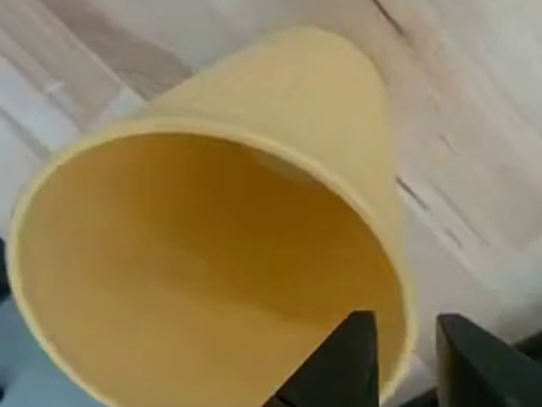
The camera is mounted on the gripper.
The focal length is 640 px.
- Looking at this photo, what's the depth of the spot at pixel column 162, row 329? Roughly is fine.
- 16 centimeters.
- Where along the depth axis is the yellow-orange cup @ column 207, row 232, counting from the camera? Roughly is fine.
- 18 centimeters.
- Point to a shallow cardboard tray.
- I don't see a shallow cardboard tray.
- what is distance of the spot at pixel column 440, row 290 to the camera
Roughly is fine.
- 24 centimeters.
